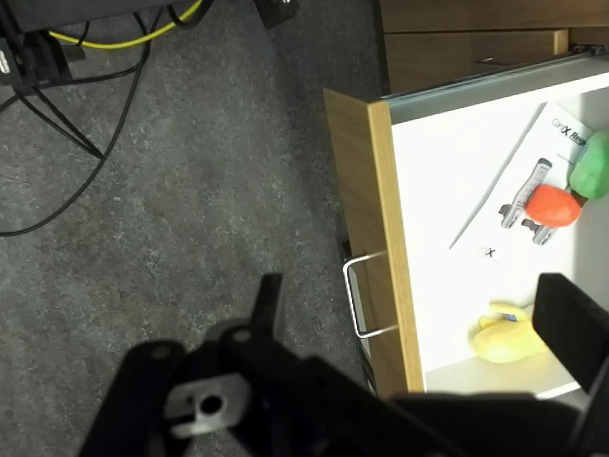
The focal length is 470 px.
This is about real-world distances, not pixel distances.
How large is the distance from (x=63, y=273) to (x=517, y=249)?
3.683 feet

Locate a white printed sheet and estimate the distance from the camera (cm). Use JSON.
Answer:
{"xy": [490, 235], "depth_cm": 57.3}

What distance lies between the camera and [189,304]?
1.34m

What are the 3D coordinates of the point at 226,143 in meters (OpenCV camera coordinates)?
(-0.198, -0.217, 1.188)

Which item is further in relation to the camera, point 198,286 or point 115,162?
point 198,286

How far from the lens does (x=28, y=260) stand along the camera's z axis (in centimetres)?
121.4

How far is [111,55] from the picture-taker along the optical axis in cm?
106.4

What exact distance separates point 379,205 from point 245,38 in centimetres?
84.1

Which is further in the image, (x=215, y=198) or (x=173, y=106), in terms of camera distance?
(x=215, y=198)

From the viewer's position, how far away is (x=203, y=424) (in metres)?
0.12

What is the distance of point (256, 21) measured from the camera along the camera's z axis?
3.598ft

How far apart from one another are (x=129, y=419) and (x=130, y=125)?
3.763ft

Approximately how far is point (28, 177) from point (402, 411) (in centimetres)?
126.6

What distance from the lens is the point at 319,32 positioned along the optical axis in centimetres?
113.4

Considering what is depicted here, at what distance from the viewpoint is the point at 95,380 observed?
4.555 ft

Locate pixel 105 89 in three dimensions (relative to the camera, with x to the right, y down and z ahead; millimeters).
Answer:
(-460, -322, 1094)

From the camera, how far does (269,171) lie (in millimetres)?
1237

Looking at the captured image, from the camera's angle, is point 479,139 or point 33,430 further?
point 33,430
